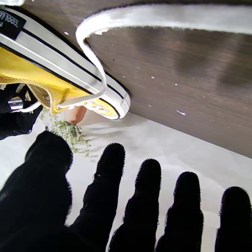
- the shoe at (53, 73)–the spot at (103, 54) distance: 5.2 cm.
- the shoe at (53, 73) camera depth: 19.0 cm.
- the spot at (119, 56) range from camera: 17.7 cm.
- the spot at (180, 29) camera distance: 9.7 cm.
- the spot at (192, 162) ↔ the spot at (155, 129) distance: 13.6 cm.
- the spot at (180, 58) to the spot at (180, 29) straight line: 3.6 cm.
